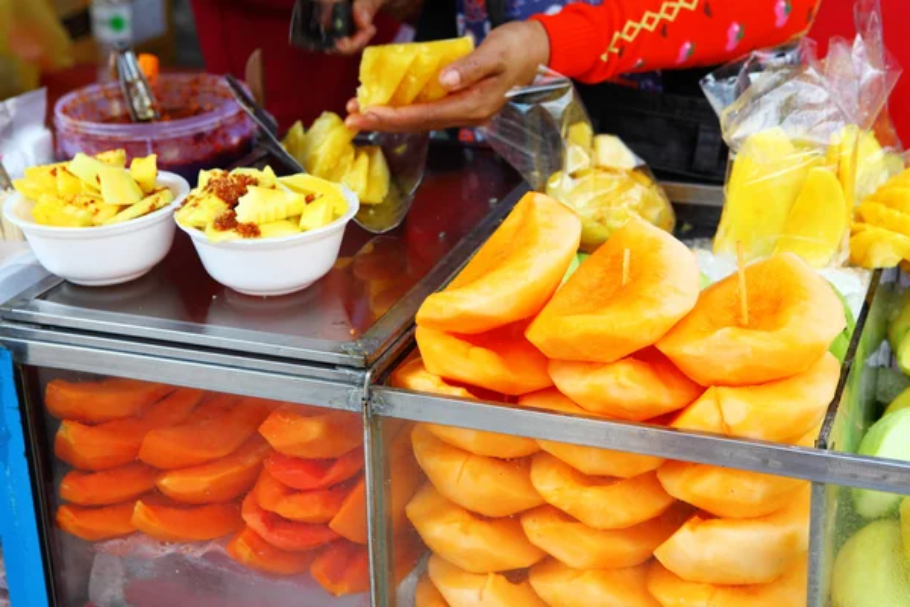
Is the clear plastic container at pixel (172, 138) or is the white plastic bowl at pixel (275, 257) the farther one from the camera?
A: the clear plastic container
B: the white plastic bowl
A
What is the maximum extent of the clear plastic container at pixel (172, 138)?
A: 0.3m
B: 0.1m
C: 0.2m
C
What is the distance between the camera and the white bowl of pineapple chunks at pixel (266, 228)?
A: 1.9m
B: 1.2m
B
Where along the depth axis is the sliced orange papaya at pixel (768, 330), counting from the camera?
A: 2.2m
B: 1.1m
B
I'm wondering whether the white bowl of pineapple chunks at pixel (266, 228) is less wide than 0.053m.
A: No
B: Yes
A
